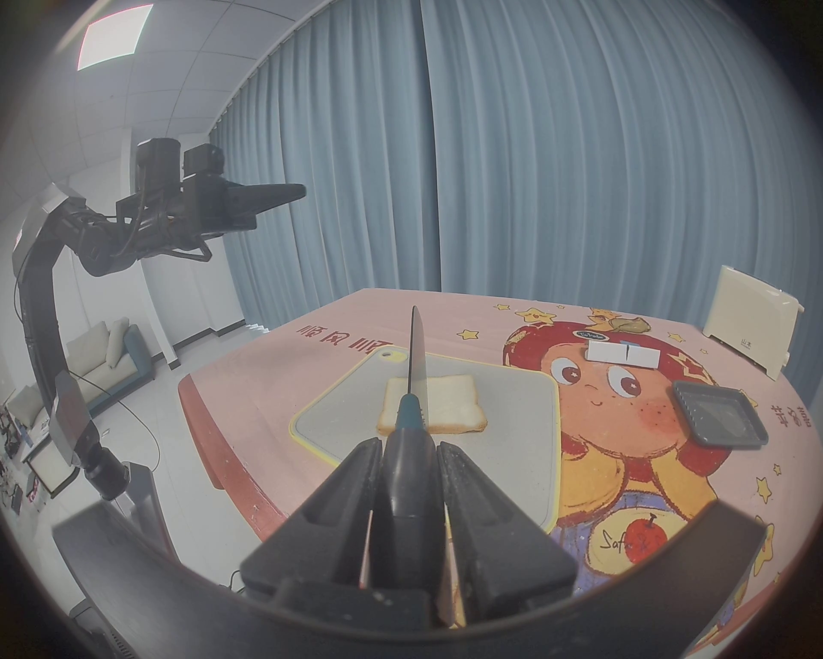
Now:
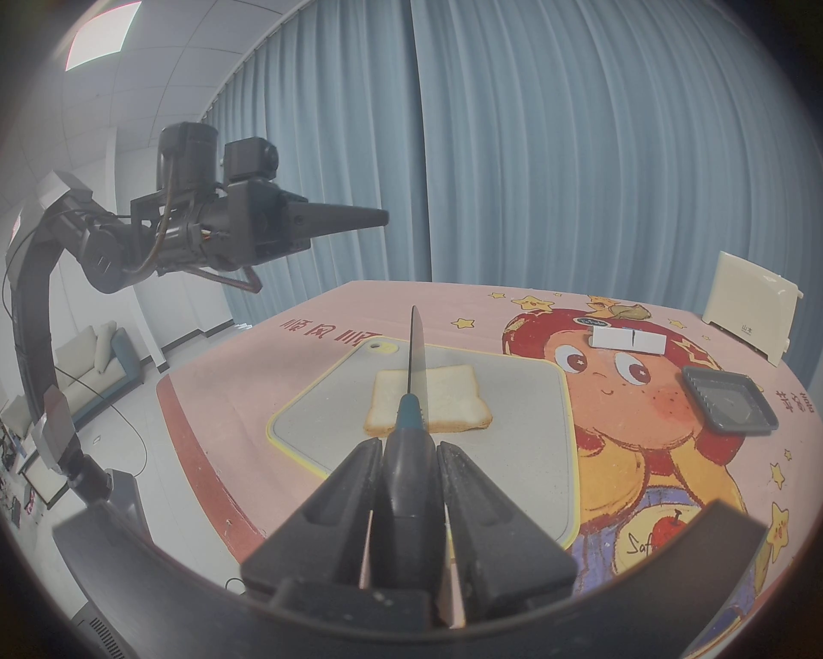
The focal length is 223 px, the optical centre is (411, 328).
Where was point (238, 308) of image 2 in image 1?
[250, 309]
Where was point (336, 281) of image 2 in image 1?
[348, 288]
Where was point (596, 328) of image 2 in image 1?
[592, 342]
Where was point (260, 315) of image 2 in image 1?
[272, 317]
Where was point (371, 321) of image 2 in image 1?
[383, 330]
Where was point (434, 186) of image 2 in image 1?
[444, 196]
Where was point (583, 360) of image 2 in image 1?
[577, 372]
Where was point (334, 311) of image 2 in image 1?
[347, 319]
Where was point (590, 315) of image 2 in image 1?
[589, 329]
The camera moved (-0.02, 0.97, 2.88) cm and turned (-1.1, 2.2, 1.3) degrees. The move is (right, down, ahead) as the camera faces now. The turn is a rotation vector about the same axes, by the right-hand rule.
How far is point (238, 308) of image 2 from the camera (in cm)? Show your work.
Match in image 1: (250, 309)
Lens distortion: too large to triangulate
Depth: about 243.5 cm
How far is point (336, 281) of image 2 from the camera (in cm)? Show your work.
Match in image 1: (348, 288)
Lens distortion: small
Corrected for the turn = (348, 288) rotated by (1.1, -2.2, -1.3) degrees = (337, 285)
Shift in y = 285 - 281 = 4 px, too small to triangulate
Depth: about 146.5 cm
